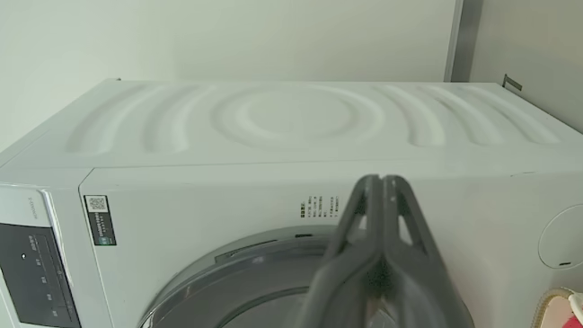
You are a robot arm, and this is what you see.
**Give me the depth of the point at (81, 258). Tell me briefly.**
Roughly 0.441 m from the viewpoint.

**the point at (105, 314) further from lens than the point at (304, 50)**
no

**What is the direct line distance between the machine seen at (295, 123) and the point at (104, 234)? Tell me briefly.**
Roughly 0.218 m.

